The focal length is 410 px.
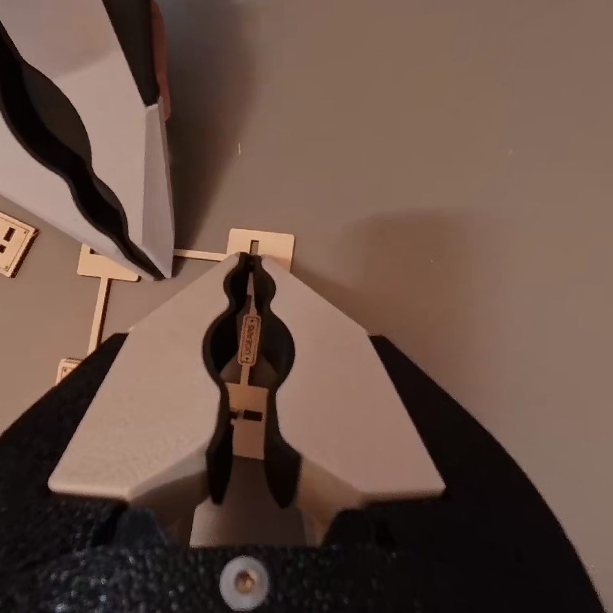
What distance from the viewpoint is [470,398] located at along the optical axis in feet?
0.522

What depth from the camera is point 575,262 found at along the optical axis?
168 mm

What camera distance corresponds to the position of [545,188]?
17.1 cm

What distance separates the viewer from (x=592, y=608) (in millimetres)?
58

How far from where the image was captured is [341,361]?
91 millimetres

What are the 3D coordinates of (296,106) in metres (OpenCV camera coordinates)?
(-0.007, -0.083, 0.170)

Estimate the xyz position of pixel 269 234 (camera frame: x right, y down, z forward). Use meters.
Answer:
(-0.017, -0.028, 0.161)

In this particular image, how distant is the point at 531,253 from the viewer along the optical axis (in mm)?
167

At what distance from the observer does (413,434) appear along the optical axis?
7.8 cm

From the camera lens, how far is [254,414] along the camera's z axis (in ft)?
0.500

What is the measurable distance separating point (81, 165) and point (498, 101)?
0.159 meters

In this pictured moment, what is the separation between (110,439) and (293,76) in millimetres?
160

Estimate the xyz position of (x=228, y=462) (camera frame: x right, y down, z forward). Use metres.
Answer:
(-0.016, 0.030, 0.079)

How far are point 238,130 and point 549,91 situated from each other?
123mm

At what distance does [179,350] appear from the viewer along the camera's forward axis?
0.089m
